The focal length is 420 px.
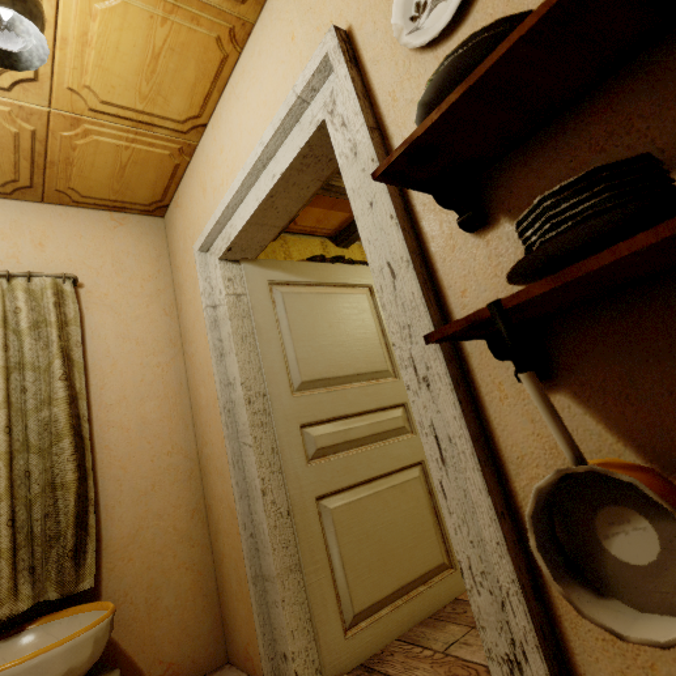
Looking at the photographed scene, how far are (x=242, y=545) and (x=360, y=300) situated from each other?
159 centimetres

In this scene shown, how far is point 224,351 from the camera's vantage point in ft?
7.59

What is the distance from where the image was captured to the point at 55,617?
2.07 metres

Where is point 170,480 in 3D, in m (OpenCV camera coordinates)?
(-1.02, 0.86, 2.59)

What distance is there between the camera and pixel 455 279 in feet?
3.64

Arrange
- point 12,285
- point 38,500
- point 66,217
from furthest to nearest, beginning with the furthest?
point 66,217
point 12,285
point 38,500

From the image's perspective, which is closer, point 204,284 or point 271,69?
point 271,69

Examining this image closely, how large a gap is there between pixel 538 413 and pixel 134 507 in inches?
91.7

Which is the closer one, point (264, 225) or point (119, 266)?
point (264, 225)

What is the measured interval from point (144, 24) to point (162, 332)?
5.81 ft

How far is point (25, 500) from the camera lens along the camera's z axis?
2.11m

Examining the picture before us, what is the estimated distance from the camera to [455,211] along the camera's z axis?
3.42 feet

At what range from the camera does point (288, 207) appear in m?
2.01

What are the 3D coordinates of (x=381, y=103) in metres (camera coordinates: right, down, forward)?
(0.14, -0.74, 1.28)

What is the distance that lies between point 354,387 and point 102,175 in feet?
6.81

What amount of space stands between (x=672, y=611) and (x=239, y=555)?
2.05m

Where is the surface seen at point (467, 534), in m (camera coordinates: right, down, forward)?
(0.33, 0.51, 1.12)

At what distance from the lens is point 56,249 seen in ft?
8.64

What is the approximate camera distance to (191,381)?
109 inches

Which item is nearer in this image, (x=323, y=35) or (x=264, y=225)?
(x=323, y=35)

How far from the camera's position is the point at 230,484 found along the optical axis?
234 cm

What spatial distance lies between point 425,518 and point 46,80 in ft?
9.93

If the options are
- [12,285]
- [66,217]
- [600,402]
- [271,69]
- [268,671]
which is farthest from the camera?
[66,217]
